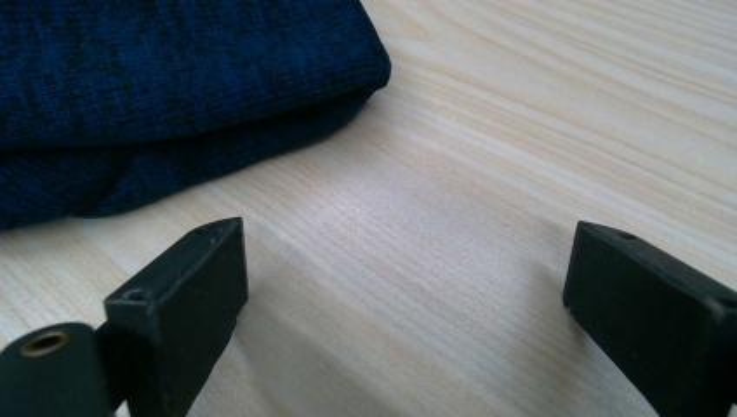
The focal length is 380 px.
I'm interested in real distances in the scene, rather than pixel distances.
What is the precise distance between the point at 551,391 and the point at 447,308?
0.102 feet

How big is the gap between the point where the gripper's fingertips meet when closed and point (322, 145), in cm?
3.9

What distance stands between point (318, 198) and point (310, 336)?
1.60 inches

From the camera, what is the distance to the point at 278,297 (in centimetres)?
10.2

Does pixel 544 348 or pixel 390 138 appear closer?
pixel 544 348

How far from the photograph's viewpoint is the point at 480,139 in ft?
0.42

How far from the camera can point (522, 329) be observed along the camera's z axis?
0.10 metres

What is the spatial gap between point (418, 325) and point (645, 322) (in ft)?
0.16

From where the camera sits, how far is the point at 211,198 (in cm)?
11.6

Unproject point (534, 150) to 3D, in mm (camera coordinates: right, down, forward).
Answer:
(55, -19, 125)

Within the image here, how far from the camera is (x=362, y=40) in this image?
12.2 centimetres

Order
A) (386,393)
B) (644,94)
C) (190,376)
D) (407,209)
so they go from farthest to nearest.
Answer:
1. (644,94)
2. (407,209)
3. (386,393)
4. (190,376)

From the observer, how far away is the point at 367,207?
0.378 feet

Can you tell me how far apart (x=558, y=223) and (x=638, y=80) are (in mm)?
73

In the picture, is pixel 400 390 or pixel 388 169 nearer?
pixel 400 390

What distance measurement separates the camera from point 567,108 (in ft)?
0.44

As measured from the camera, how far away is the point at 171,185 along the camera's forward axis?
0.12 meters

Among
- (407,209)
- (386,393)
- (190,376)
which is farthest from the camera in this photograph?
(407,209)

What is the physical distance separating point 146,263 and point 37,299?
1.13 inches

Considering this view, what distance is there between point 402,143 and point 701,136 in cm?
10.1

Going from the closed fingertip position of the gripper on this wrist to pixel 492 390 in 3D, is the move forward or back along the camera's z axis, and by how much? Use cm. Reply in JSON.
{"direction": "back", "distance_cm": 2.1}

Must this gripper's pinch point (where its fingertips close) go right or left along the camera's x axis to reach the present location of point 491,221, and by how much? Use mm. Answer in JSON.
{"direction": "right", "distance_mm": 28}

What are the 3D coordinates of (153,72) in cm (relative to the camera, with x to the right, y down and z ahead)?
(-6.0, -3.8, 10.5)

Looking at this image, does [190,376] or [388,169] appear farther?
[388,169]

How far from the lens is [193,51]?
0.11 meters

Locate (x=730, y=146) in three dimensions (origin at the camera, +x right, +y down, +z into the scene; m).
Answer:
(0.120, -0.020, 0.124)

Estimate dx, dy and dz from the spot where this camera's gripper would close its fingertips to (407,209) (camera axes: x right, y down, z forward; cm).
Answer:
(0.3, -0.6, 0.3)
